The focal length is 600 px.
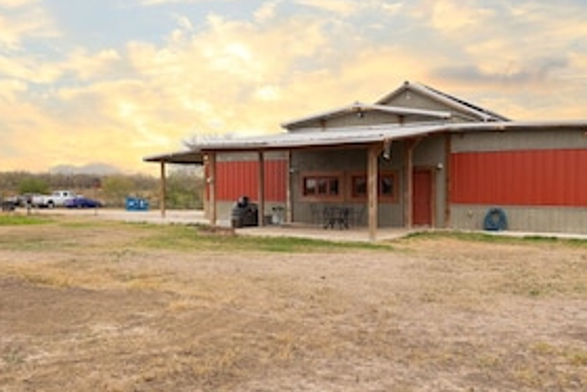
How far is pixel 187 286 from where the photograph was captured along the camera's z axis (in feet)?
34.6

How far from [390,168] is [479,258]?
8.79 meters

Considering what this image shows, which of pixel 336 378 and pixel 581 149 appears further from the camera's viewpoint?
pixel 581 149

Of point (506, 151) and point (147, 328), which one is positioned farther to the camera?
point (506, 151)

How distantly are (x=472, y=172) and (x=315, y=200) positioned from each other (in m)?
6.17

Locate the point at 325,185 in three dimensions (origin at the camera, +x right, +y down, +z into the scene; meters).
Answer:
(1.21, -0.41, 24.94)

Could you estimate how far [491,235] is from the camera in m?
20.6

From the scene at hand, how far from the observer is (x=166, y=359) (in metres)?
6.14

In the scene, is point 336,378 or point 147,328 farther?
point 147,328

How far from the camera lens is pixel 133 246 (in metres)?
17.5

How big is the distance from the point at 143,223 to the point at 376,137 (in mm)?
12524

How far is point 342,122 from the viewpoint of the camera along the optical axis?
27199mm

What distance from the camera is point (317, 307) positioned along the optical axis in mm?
9049

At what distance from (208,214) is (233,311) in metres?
20.6

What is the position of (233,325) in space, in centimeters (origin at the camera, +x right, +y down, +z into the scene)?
(-81, 169, 768)

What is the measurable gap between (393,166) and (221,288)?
47.9 feet

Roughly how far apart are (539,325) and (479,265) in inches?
246

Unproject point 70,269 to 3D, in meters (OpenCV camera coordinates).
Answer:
(-4.85, 1.59, 12.37)

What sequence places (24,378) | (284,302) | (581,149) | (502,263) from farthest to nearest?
(581,149) → (502,263) → (284,302) → (24,378)

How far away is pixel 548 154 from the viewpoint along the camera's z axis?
72.2ft

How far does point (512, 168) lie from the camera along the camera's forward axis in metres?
22.4

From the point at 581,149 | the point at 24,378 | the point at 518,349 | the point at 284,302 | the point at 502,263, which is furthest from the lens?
the point at 581,149

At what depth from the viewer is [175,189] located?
50794mm
